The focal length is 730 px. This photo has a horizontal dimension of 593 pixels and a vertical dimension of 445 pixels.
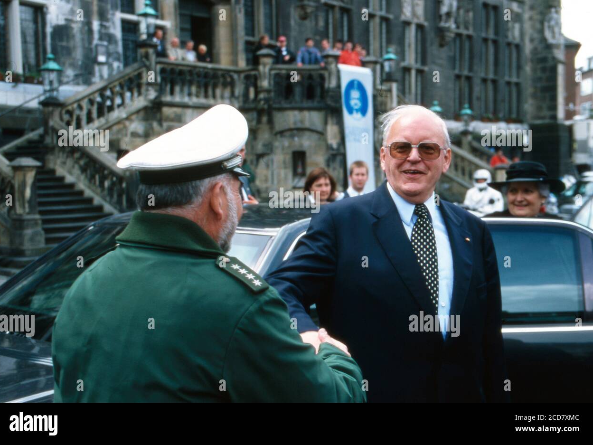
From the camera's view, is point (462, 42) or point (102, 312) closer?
point (102, 312)

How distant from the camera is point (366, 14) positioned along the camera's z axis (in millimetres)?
25054

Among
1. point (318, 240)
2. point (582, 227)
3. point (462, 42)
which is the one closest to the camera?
point (318, 240)

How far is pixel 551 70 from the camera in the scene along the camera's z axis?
3644cm

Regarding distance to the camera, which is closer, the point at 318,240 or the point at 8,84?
the point at 318,240

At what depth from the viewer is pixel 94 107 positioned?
1619cm

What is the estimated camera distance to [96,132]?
51.2 feet

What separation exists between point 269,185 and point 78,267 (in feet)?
53.3

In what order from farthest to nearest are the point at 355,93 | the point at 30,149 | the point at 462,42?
1. the point at 462,42
2. the point at 355,93
3. the point at 30,149

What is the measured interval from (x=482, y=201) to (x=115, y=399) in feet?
33.2

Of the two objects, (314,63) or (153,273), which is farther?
(314,63)

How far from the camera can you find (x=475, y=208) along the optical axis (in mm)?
11289

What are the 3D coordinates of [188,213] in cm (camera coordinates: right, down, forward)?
(-27, -2, 186)

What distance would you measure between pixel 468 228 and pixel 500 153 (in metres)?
23.8

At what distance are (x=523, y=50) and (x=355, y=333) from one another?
36.6 meters

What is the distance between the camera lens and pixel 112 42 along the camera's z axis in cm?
1967

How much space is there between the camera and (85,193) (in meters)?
14.8

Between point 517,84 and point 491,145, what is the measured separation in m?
7.41

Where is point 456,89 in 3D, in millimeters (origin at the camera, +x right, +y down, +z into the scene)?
(7020, -5871, 32302)

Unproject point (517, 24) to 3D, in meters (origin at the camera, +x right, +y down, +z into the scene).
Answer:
(10.82, -9.68, 35.91)

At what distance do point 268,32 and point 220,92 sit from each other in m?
5.35

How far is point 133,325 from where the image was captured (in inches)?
68.4

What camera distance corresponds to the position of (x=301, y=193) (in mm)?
9422
